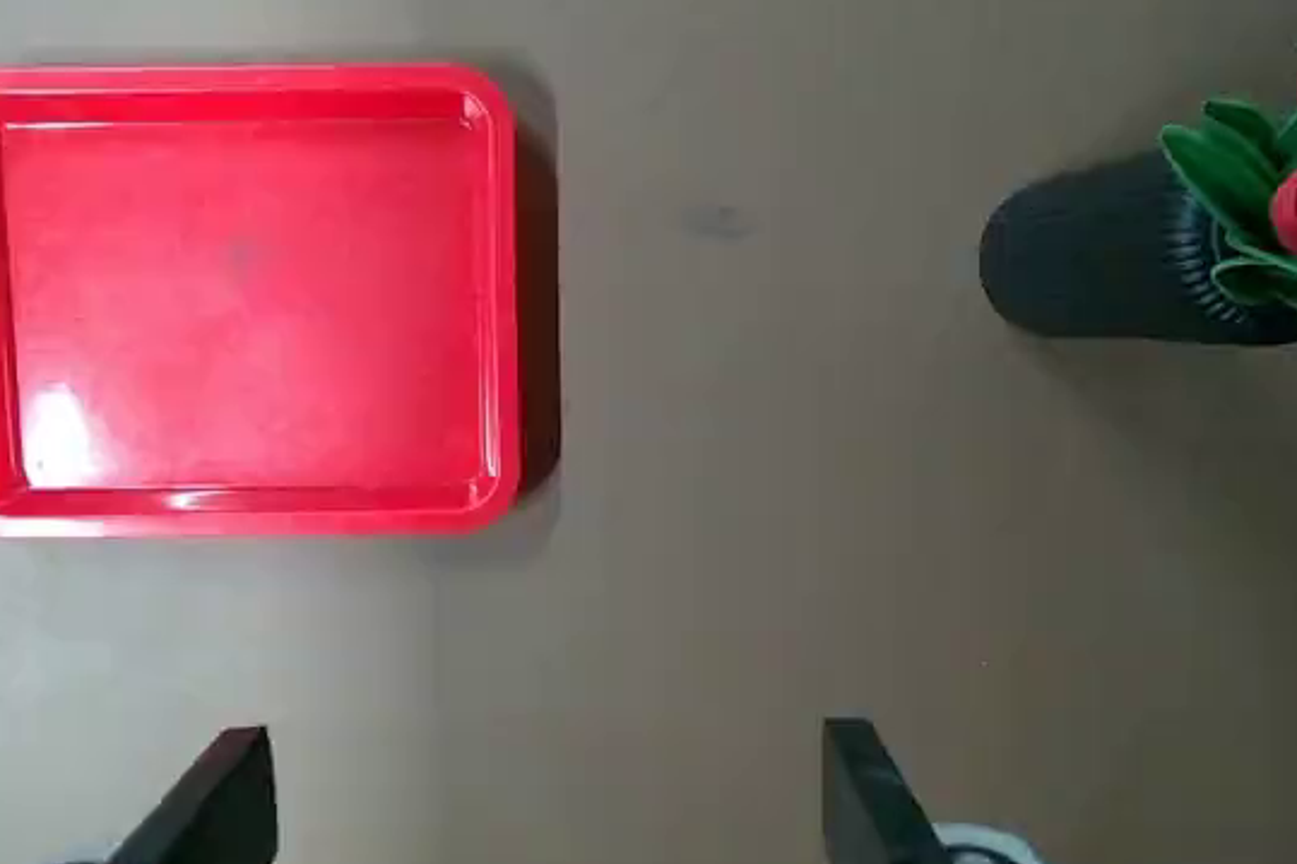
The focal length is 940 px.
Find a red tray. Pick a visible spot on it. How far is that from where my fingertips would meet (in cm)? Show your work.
Where the fingertips would meet: pixel (556, 730), depth ≈ 15.6 cm
Red tray: pixel (222, 285), depth ≈ 55.3 cm
Forward = object depth - fingertip depth = 55.3 - 15.6 = 39.7 cm
Right of the fingertips ≈ -22.1 cm
Down from the fingertips ≈ -12.5 cm
Total distance = sqrt(forward^2 + right^2 + down^2) = sqrt(39.7^2 + (-22.1)^2 + (-12.5)^2) = 47.1 cm
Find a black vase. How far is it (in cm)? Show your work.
Location: (1093, 253)
Edge pixels: (1143, 338), (1152, 152)
Size in the image = sqrt((1152 - 1143)^2 + (338 - 152)^2) = 186 px
Real size ≈ 8.4 cm
Depth = focal length * real size / size in the image = 940 * 8.4 / 186 = 42.5 cm
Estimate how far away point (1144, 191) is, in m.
0.403
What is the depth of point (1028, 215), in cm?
51.3
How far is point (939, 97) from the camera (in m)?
0.553
